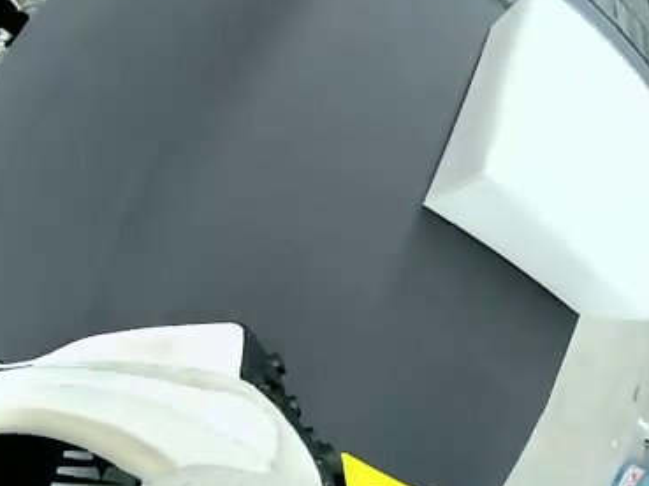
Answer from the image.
<question>Does the surface at [331, 189] sit beyond the 600 millimeters mark from the camera? (Y/N)</question>
<answer>N.</answer>
<question>Looking at this photo, is the surface at [366, 27] or the surface at [51, 337] farther from where the picture was taken?</question>
<answer>The surface at [366, 27].</answer>
<question>What is the distance between the camera and the surface at [505, 303]?</question>
<answer>441 millimeters.</answer>
